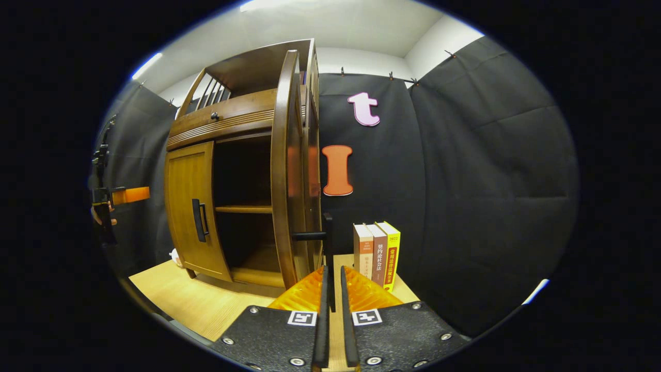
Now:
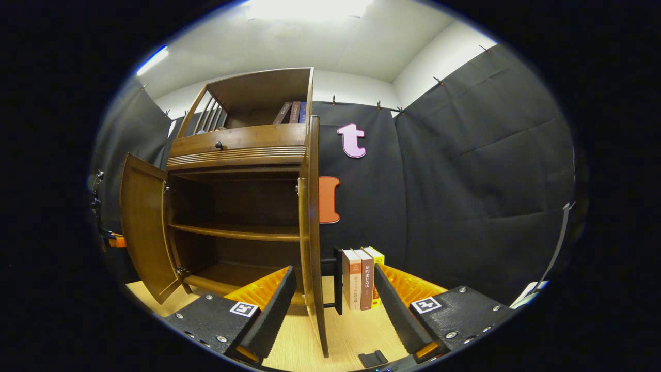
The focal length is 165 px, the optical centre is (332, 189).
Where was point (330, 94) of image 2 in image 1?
[338, 66]
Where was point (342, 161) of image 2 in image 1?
[355, 130]
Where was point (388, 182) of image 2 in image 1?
[405, 153]
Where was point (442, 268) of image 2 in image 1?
[461, 251]
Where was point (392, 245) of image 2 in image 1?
[409, 221]
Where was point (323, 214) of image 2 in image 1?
[334, 185]
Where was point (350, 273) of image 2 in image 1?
[361, 252]
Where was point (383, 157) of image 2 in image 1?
[399, 127]
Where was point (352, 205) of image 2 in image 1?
[366, 176]
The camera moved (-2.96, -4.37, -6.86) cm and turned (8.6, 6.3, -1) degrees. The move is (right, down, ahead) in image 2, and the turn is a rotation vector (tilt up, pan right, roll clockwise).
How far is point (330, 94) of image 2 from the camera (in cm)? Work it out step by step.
Match in image 1: (338, 66)
Lens distortion: too large to triangulate
Estimated depth ≈ 188.6 cm
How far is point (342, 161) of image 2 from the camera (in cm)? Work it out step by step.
Match in image 1: (355, 130)
Lens distortion: too large to triangulate
Estimated depth ≈ 105.4 cm
